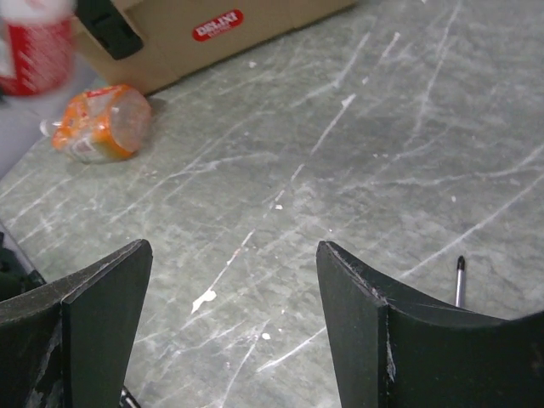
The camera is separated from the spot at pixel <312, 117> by 47 cm.
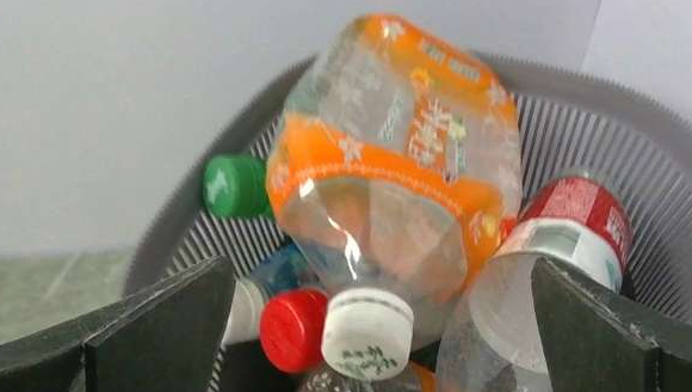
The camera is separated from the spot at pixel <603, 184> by 28 cm.
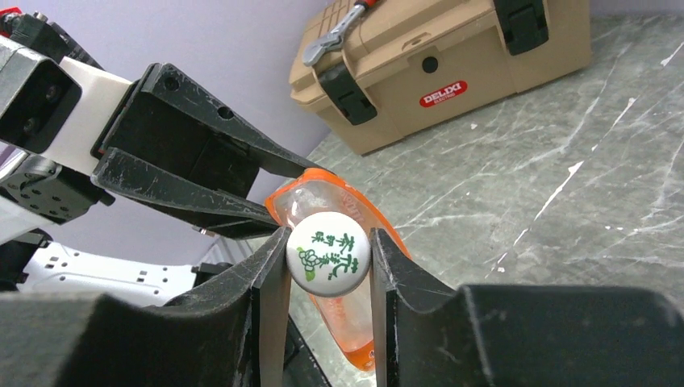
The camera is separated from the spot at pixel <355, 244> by 12 cm.
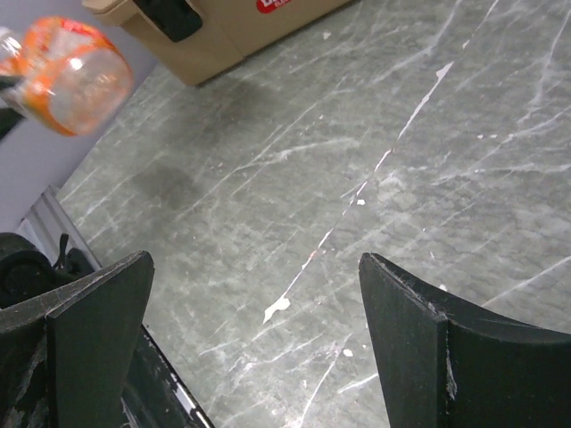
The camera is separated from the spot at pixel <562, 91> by 34 cm.
